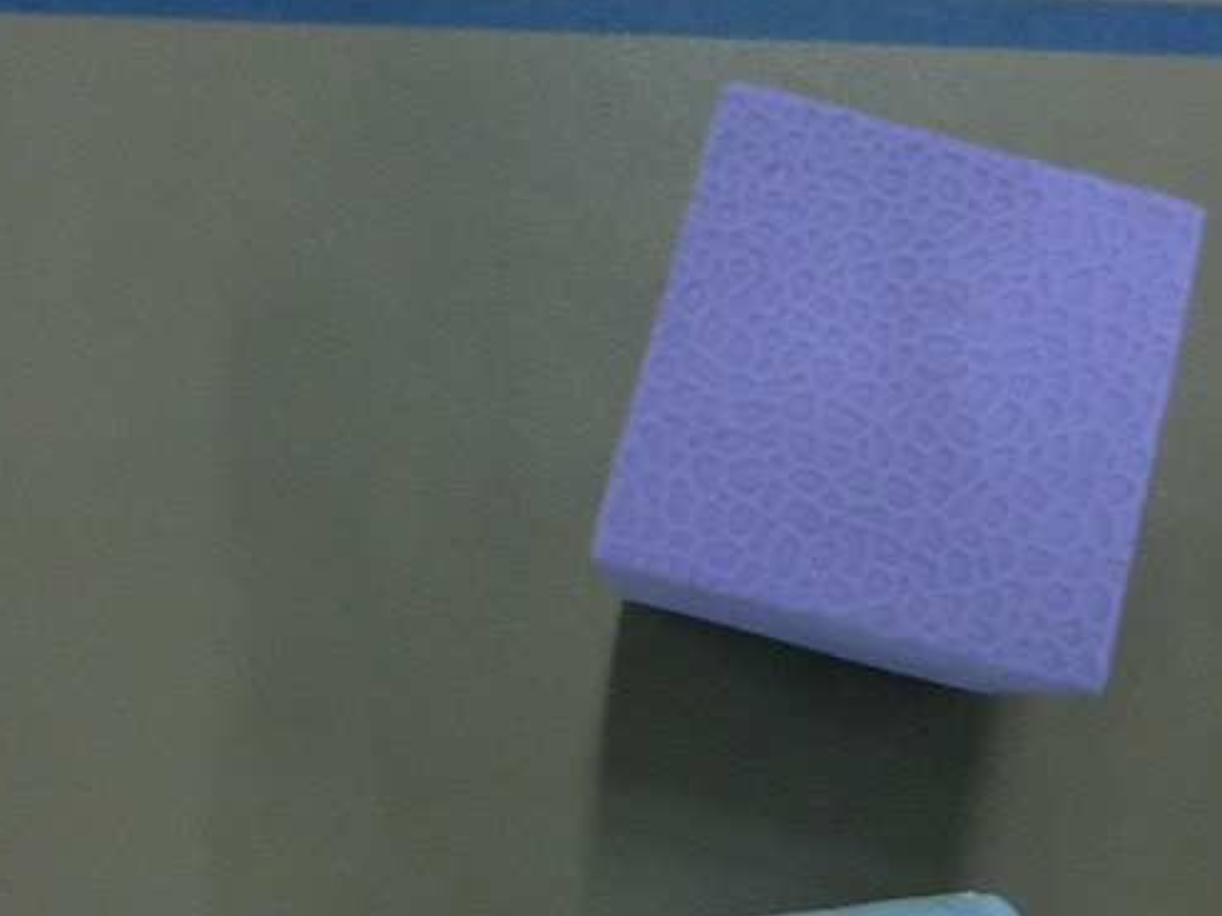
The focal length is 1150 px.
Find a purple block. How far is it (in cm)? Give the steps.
Position in the image: (887, 454)
Opposite edges: (655, 332), (1150, 465)
Apparent size = √((1150 − 655)² + (465 − 332)²) = 513 px
True size ≈ 6.1 cm
Distance = focal length × true size / apparent size = 1150 × 6.1 / 513 = 13.7 cm
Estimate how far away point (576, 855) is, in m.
0.18
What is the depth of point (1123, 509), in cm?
13.5
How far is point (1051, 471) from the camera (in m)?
0.14
